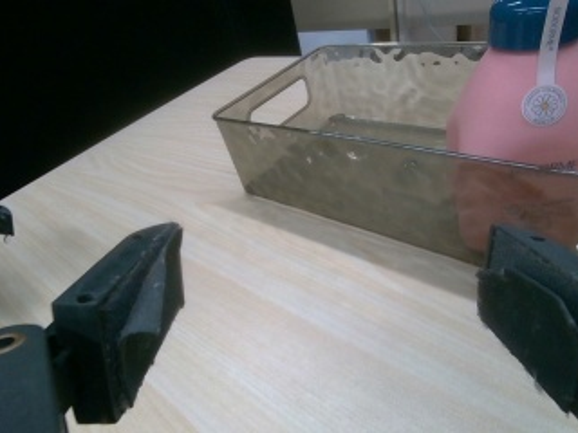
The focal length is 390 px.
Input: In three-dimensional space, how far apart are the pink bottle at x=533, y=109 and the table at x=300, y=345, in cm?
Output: Somewhere around 16.4 cm.
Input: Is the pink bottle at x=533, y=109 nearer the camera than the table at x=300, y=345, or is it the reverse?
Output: The pink bottle is nearer.
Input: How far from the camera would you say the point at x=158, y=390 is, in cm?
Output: I'd say 22.1 cm.
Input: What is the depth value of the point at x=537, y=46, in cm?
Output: About 16.4 cm.
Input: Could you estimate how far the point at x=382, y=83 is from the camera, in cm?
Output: Estimated at 37.0 cm.
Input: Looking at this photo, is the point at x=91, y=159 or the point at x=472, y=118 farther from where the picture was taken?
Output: The more distant is the point at x=91, y=159.
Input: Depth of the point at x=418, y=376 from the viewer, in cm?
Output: That's 18.9 cm.
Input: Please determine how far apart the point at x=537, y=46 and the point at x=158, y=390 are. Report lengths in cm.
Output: Just about 25.4 cm.
